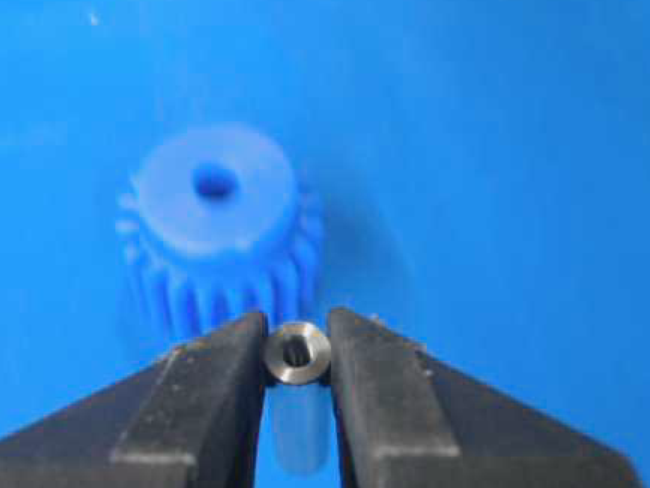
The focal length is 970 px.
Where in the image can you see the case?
no case in this image

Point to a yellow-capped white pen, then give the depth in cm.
no yellow-capped white pen in this image

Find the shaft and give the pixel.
x=295, y=352

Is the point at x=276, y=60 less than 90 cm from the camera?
yes

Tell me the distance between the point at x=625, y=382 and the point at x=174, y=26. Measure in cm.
22.2 cm

